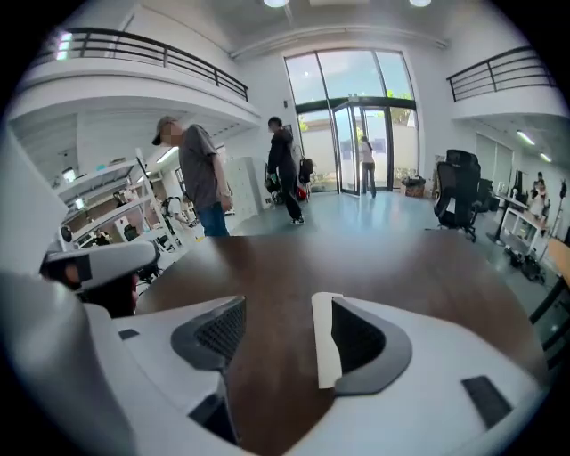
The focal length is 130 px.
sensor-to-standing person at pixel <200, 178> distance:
84 centimetres
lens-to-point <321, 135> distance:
337 centimetres
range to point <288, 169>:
182 centimetres
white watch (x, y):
can't see any white watch
